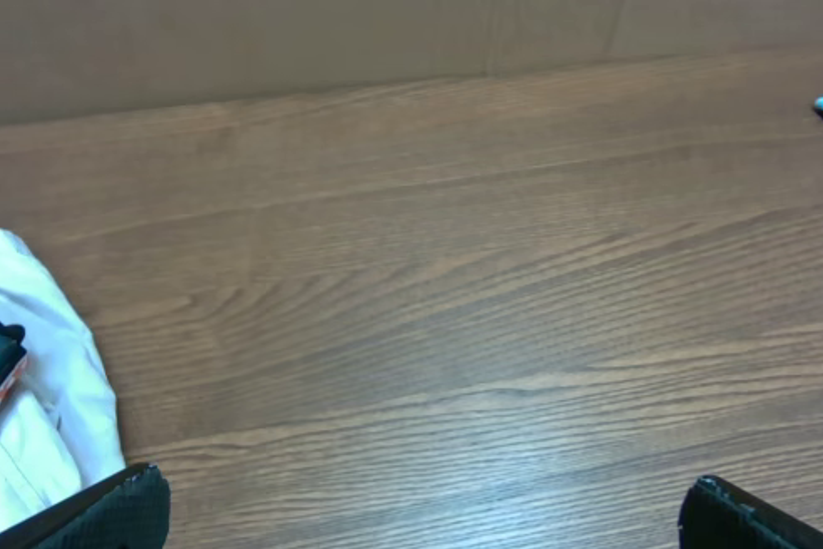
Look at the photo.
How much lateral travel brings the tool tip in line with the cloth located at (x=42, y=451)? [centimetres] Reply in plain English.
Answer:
For the fingers to line up with the cloth located at (x=42, y=451), the hand should shift 21.6 cm to the left.
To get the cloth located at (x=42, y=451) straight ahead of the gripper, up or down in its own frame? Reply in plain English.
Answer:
For pointing at the cloth located at (x=42, y=451), the required vertical shift in the tool frame is down.
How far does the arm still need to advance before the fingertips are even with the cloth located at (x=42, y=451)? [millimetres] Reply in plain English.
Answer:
Projected onto the approach axis, the distance from the fingertips to the cloth located at (x=42, y=451) comes to 164 mm.
